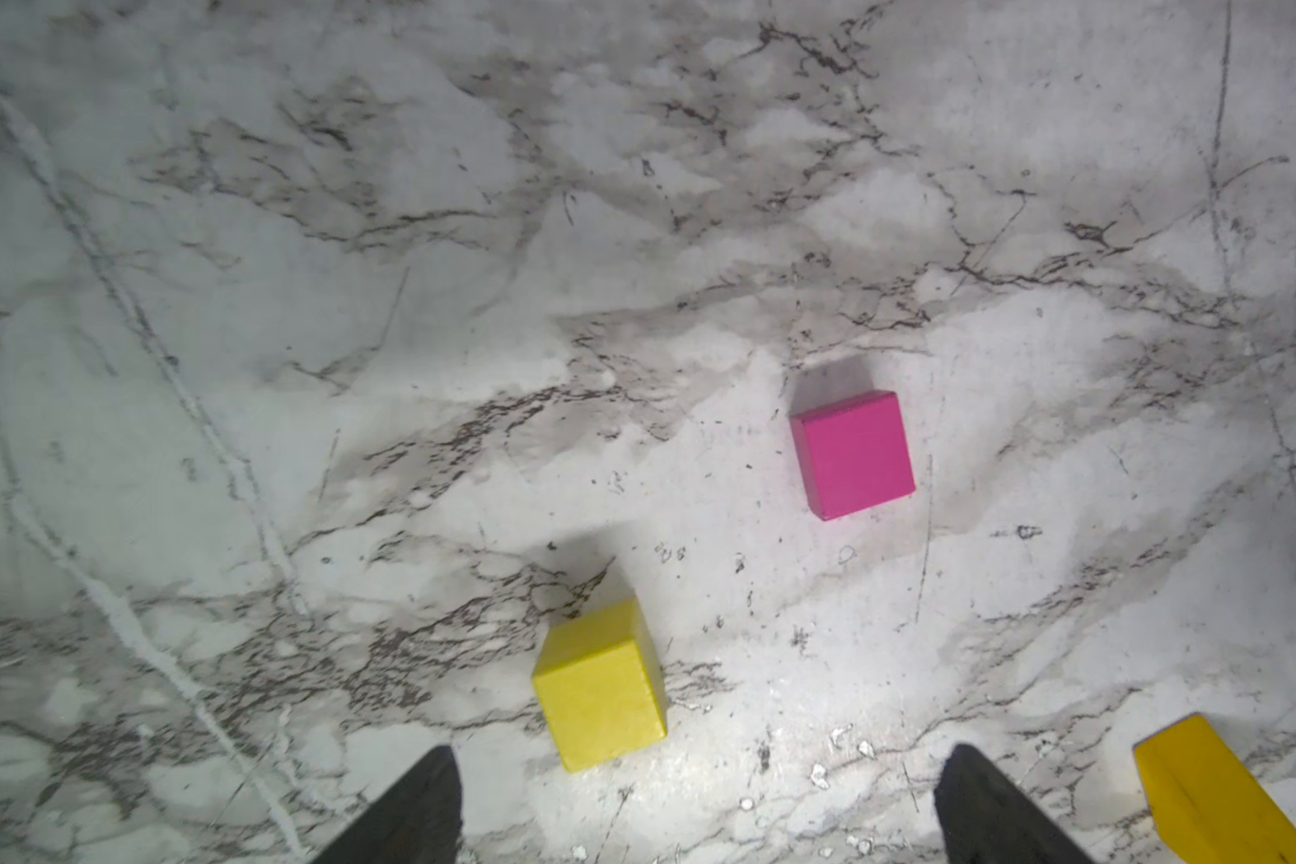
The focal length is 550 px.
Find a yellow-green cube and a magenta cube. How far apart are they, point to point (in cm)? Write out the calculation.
Yellow-green cube: pixel (600, 675), depth ≈ 15.0 cm
Magenta cube: pixel (852, 449), depth ≈ 16.3 cm
Difference in the image plane ≈ 9.2 cm
Depth difference = 16.3 − 15.0 = 1.3 cm
Straight-line distance = √(difference in the image plane² + depth difference²) = √(9.2² + 1.3²) = 9.3 cm
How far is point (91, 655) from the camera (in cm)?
16.4
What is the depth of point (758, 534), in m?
0.180
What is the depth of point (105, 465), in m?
0.157
